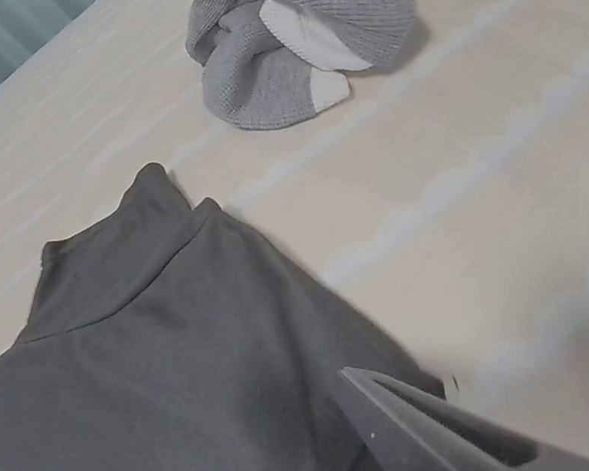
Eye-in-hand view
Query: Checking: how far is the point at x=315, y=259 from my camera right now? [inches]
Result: It's 7.9 in away.
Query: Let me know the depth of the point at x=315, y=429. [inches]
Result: Maybe 6.0 in.
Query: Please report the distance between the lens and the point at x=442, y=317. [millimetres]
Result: Roughly 166 mm.
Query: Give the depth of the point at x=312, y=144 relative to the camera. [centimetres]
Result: It's about 24.3 cm away.
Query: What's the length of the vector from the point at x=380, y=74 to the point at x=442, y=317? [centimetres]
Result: roughly 15.9 cm
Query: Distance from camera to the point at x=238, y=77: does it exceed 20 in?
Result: No.
